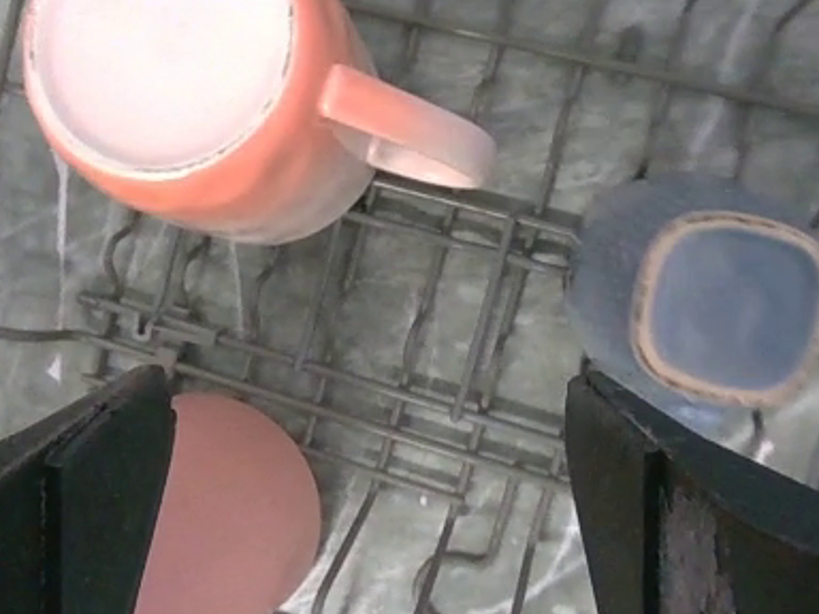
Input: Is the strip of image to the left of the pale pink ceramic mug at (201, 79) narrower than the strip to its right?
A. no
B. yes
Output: B
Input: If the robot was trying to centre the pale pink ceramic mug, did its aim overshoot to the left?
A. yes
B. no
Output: B
